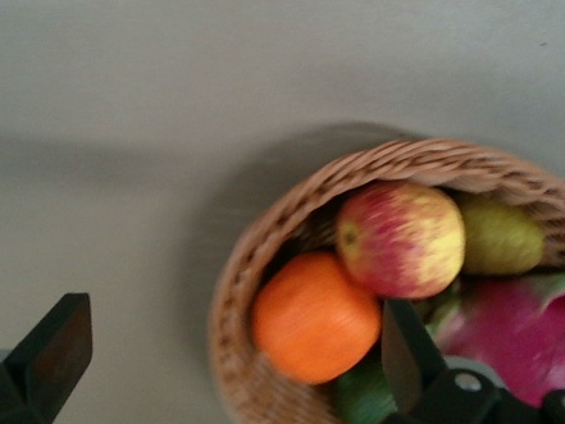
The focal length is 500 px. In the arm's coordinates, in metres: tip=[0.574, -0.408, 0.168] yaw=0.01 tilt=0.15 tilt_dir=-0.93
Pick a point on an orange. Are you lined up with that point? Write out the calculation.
Orange: at (317, 318)
Where the gripper would land: (231, 178)
Error right in the picture ~ 0.044 m
Error up in the picture ~ -0.061 m
Picture right, in the arm's axes = (cos(yaw), sin(yaw)) = (cos(0.01), sin(0.01)) = (1.000, 0.010)
Picture up, in the arm's axes = (-sin(yaw), cos(yaw)) = (-0.010, 1.000)
Move = error right * picture right + error up * picture up = 0.044 * (1.000, 0.010) + (-0.061) * (-0.010, 1.000) = (0.045, -0.061) m
Goal = tip + move = (0.574, -0.408) + (0.045, -0.061) = (0.619, -0.469) m
Distance to move = sqrt(0.045**2 + (-0.061)**2) = 0.076 m
Lined up (within 0.02 m)? 0.076 >= 0.02, so no
